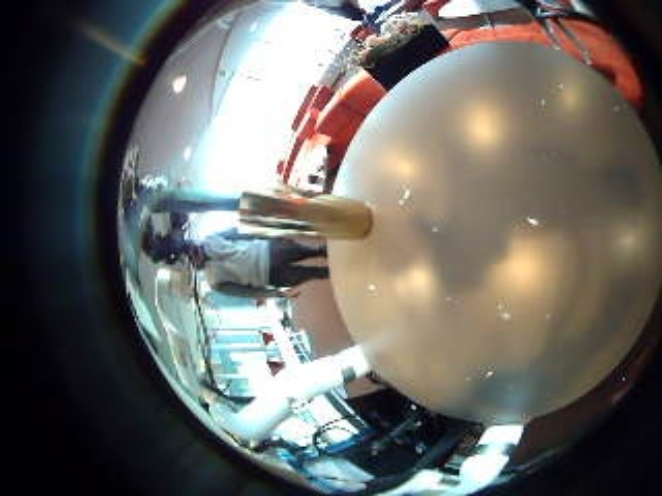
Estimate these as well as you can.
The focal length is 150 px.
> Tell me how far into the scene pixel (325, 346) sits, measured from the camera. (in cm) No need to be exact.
186
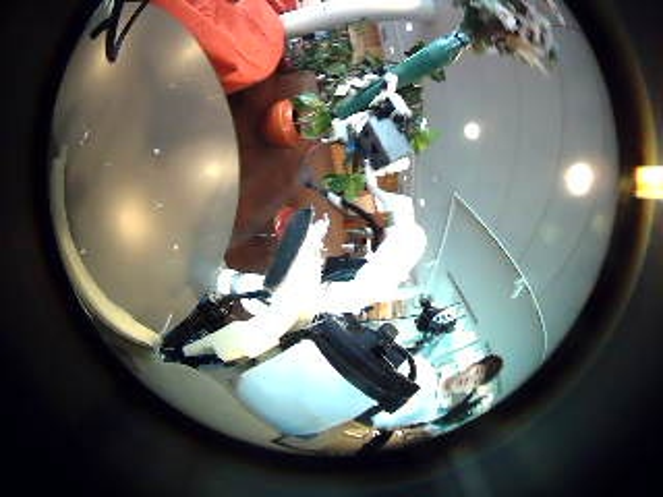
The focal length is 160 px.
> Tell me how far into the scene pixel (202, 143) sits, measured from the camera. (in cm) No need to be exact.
41
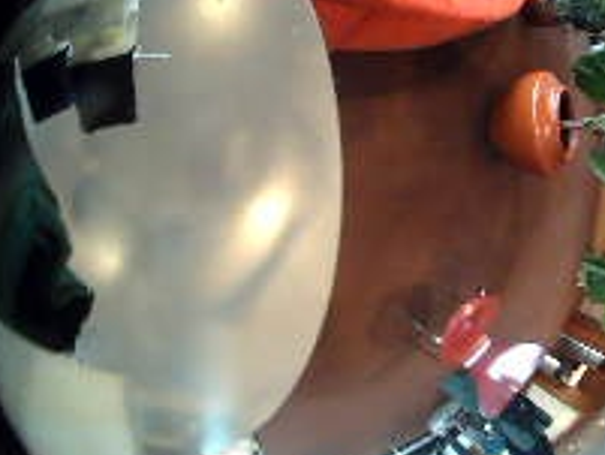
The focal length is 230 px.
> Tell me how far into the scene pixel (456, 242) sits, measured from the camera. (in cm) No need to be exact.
124
